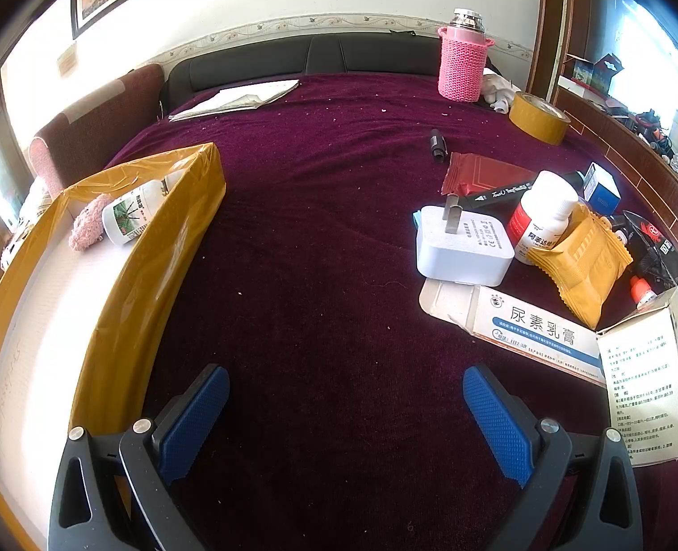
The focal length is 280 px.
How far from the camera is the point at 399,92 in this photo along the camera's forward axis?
14.68 inches

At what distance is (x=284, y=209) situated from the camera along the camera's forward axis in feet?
0.58

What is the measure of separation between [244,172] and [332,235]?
0.376 ft

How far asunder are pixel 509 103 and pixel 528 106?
8.1cm

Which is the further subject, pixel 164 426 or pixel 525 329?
pixel 525 329

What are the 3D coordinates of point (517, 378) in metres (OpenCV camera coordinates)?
(0.083, 0.047, 0.101)

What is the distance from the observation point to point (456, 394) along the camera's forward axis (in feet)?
0.33

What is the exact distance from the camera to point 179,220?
135 mm

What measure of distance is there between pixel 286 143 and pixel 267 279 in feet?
0.56

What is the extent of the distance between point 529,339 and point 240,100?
0.45 metres

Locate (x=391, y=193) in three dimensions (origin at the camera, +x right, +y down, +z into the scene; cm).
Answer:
(3.6, -5.8, 18.5)

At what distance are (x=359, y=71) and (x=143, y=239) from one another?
4.478 ft

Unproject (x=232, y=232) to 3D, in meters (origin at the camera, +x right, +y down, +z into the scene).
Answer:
(-0.069, -0.028, 0.166)

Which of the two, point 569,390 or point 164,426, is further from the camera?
point 569,390

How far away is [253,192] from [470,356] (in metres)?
0.18

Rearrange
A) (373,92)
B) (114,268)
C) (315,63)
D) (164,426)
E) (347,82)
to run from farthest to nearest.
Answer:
(315,63), (347,82), (373,92), (114,268), (164,426)

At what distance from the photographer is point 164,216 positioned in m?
0.12

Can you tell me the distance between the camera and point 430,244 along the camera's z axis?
12.1 centimetres

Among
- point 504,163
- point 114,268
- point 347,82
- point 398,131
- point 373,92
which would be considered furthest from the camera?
point 347,82

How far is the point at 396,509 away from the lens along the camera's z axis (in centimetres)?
7.2

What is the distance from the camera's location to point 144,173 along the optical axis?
0.590 ft

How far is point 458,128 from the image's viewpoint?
279 mm

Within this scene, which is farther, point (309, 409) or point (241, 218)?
point (241, 218)
